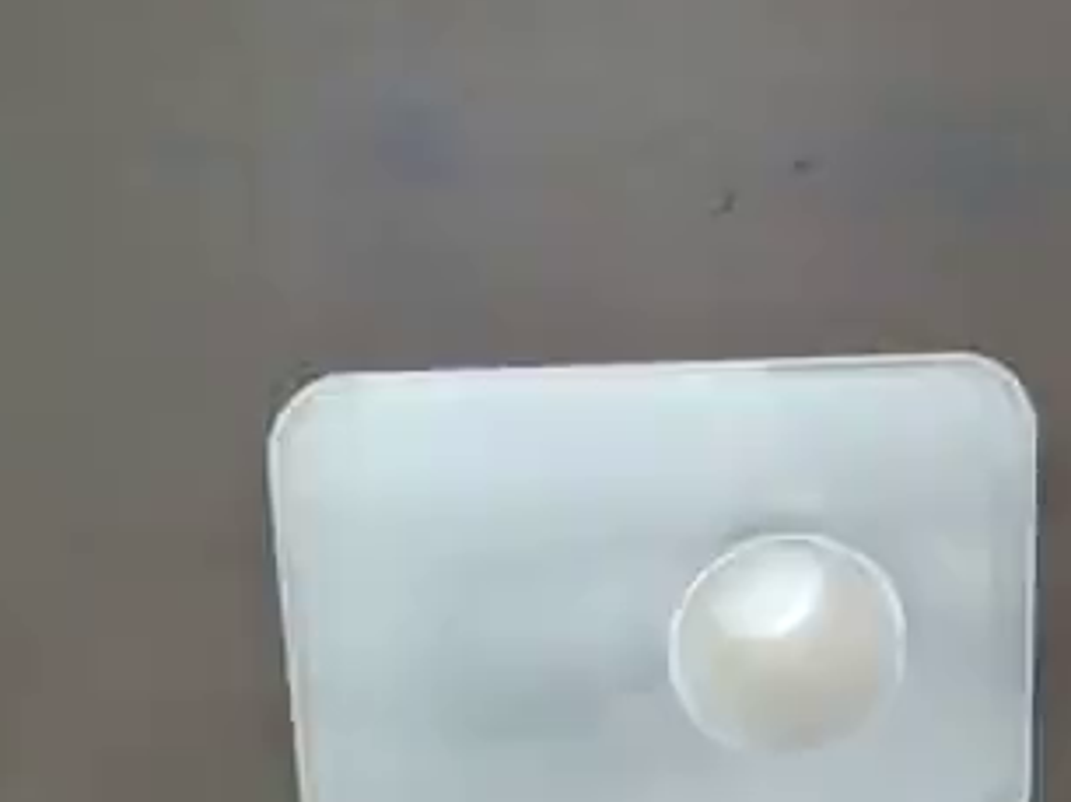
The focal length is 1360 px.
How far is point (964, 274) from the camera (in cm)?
54.1
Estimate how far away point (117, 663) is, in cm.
55.1
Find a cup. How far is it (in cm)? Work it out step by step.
Location: (785, 635)
Endpoints: (670, 644), (901, 644)
Apparent span = 901 - 670 = 231 px
True span ≈ 9.6 cm
Depth = focal length · true span / apparent span = 1360 · 9.6 / 231 = 56.5 cm
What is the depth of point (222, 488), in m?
0.540
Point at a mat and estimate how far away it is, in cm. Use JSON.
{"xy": [470, 628], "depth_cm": 55.2}
